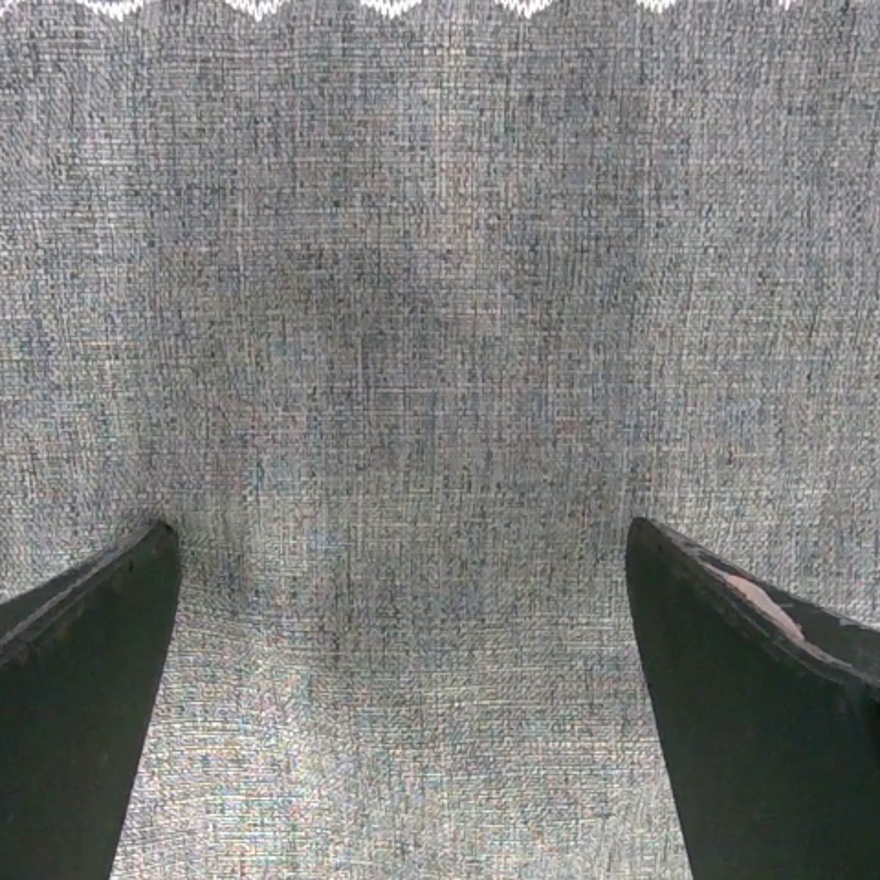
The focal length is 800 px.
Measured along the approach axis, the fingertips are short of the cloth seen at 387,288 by three centimetres.
